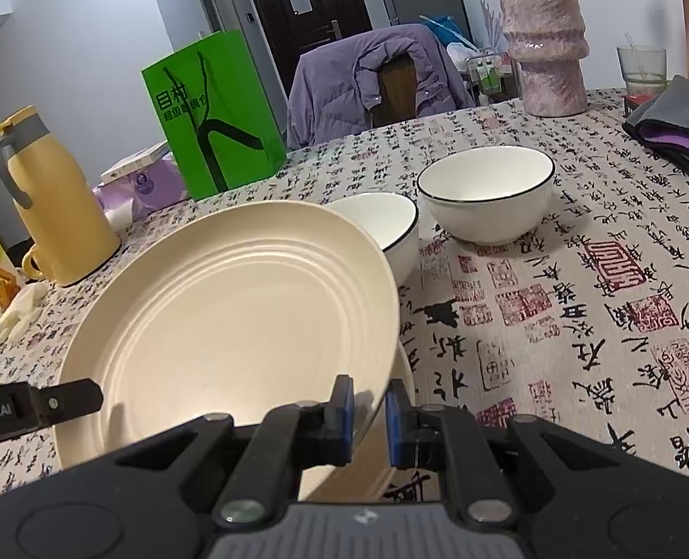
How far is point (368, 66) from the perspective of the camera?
1.228 m

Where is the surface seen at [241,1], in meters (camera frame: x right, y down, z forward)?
(-1.208, -3.133, 3.910)

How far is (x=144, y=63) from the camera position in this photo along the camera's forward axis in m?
2.537

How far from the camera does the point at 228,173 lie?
730 millimetres

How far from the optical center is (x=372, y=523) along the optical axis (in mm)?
52

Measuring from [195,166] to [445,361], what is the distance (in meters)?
0.636

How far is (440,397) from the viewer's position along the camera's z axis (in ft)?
0.773

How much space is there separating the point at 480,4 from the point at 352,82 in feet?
5.291

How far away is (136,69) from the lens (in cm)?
256.5

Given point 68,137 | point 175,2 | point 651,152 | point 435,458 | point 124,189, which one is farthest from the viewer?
point 68,137

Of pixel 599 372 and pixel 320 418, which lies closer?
pixel 320 418

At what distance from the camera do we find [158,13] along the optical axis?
233.5 centimetres

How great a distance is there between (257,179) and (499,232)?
1.705ft

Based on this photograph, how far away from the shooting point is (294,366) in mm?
182

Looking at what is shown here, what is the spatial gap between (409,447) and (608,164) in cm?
46.7

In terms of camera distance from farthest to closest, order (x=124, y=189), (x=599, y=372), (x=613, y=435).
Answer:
1. (x=124, y=189)
2. (x=599, y=372)
3. (x=613, y=435)

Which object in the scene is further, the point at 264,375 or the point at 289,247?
the point at 289,247

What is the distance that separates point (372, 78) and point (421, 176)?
103.6 cm

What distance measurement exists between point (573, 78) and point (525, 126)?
0.125 metres

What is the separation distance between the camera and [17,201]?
525 mm

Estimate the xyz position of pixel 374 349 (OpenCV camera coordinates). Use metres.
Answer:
(0.011, 0.027, 0.159)

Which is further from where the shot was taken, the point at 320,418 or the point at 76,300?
the point at 76,300

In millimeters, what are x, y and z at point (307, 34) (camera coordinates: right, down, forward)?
(-473, -2902, 4387)
